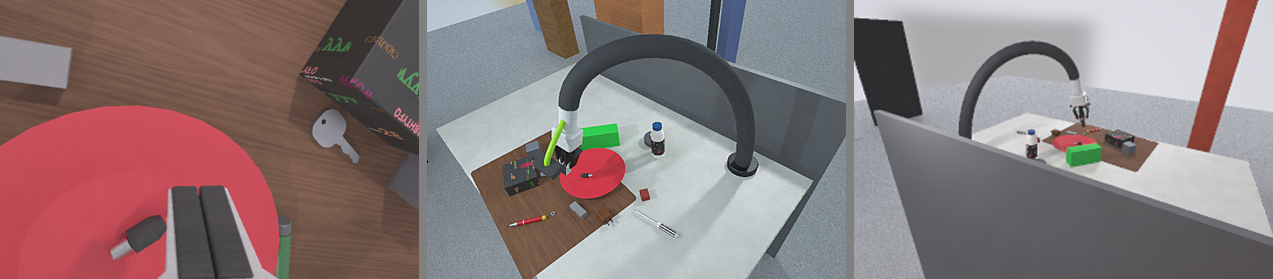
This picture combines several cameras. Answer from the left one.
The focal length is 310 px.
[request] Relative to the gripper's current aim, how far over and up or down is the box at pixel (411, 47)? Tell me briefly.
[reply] Just 12.7 cm to the right and 4.3 cm up.
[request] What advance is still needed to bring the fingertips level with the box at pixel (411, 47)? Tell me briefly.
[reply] 7.6 cm.
